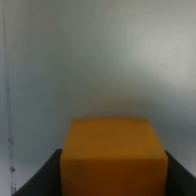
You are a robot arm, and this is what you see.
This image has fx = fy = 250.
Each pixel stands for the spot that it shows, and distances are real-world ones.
[request] Checking: how far is the spot at pixel column 123, row 115 from the spot at pixel column 182, row 19?
[reply] 6.2cm
[request] Depth reading at the spot at pixel column 123, row 115?
[reply] 14.9cm
[request] How far is the spot at pixel column 182, row 19 from where the picture was taken?
[reply] 12.9cm
[request] Depth-wise, how much farther is the spot at pixel column 14, row 163 than the spot at pixel column 153, row 25?
[reply] 3.6cm
[request] please estimate depth for the spot at pixel column 194, row 144
[reply] 15.3cm
